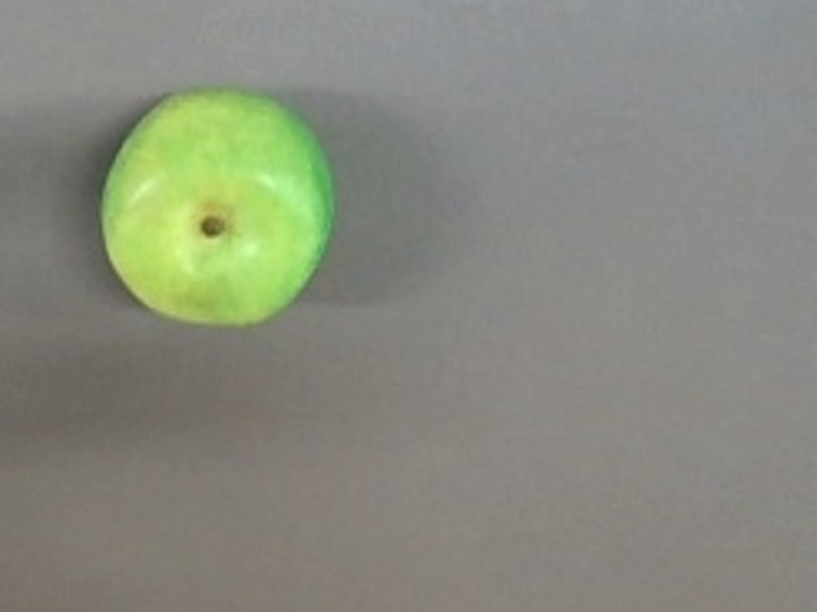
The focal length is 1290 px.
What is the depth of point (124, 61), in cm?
47.3
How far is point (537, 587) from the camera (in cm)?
50.7
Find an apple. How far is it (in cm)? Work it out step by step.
Pixel: (219, 183)
Opposite edges: (218, 90), (218, 322)
Size in pixels = 322 - 90 = 232 px
Real size ≈ 7.8 cm
Depth = focal length * real size / size in pixels = 1290 * 7.8 / 232 = 43.4 cm
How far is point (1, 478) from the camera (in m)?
0.506
